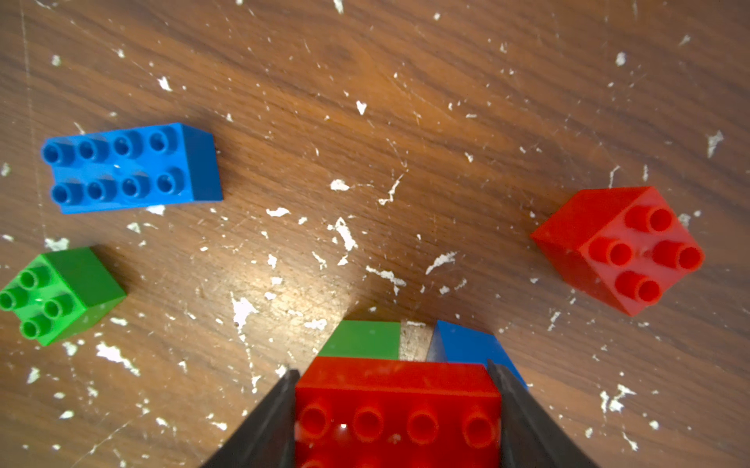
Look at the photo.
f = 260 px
Q: my fingertips and the small blue brick at pixel 144,166, less than 0.094 m apart?
A: No
B: Yes
A: A
Q: How far across, left or right, is the green square brick at pixel 371,340 from the jaws?
A: 0.008 m to the left
Q: How far is it, along the gripper's heading, from the fingertips to the green square brick at pixel 371,340?
A: 0.022 m
